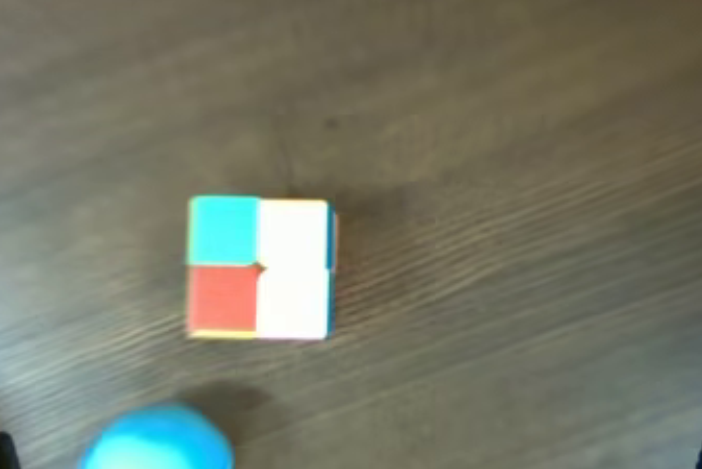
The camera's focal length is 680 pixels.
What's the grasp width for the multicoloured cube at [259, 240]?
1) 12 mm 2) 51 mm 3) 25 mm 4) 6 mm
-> 2
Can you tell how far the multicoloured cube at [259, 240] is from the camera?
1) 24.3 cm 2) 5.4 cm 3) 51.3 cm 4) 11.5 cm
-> 1
